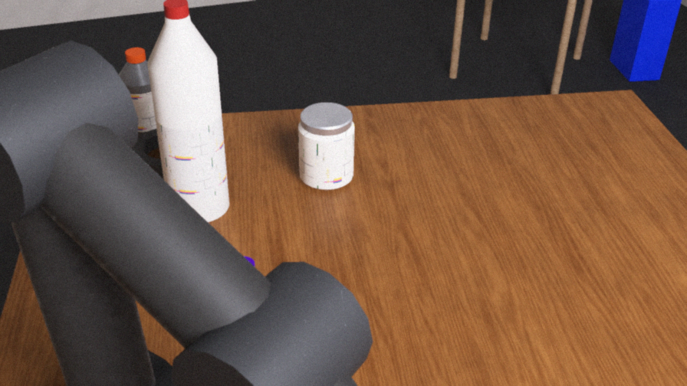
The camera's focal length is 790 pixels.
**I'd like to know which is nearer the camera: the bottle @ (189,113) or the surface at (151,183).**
the surface at (151,183)

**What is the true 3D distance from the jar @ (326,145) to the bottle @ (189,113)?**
about 21.5 cm

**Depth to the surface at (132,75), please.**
about 124.1 cm

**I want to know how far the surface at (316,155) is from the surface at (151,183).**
about 62.7 cm

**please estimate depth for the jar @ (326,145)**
about 113.8 cm

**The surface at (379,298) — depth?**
about 100.3 cm

